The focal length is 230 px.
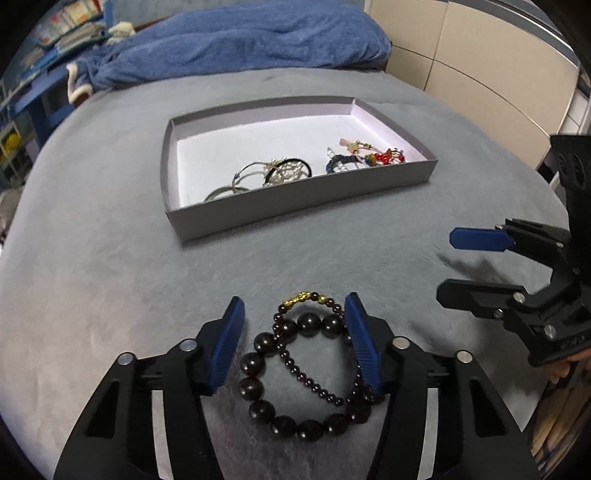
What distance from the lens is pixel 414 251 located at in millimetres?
181

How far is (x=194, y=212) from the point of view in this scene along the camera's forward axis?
0.479ft

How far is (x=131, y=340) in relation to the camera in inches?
4.53

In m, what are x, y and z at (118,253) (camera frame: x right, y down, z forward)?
(-0.154, 0.009, 0.153)

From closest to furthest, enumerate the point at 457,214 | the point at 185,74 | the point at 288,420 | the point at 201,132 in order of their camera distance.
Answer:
the point at 288,420 < the point at 457,214 < the point at 201,132 < the point at 185,74

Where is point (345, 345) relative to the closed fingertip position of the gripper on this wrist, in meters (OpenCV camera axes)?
(0.032, 0.029, 0.000)

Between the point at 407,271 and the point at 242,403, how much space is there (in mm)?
153

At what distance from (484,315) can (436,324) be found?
0.208 ft

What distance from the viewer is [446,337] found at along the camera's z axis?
0.133 metres

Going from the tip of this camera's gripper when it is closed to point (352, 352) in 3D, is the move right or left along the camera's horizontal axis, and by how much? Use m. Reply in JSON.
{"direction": "right", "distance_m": 0.036}

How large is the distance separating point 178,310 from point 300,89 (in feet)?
1.667

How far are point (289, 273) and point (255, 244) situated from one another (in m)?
0.035

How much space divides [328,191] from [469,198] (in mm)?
222

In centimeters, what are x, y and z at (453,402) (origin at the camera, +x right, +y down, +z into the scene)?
(5.1, 5.2, 4.7)

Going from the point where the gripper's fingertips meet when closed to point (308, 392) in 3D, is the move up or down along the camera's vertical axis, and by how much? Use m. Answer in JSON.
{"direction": "down", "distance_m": 0.052}

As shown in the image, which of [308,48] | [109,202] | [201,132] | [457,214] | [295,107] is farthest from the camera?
[308,48]

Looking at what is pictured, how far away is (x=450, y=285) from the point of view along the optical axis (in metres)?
0.100

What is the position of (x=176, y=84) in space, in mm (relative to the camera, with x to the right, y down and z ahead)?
(-367, -493, 498)

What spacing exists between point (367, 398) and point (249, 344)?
0.078 metres

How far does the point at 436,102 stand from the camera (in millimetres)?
583

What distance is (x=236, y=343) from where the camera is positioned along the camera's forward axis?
0.311 ft

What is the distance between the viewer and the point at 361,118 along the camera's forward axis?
32.2 cm

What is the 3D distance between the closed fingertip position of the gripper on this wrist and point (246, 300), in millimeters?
36

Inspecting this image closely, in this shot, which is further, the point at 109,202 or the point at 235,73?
the point at 235,73

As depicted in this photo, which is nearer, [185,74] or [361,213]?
[361,213]

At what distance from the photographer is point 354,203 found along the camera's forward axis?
0.684ft
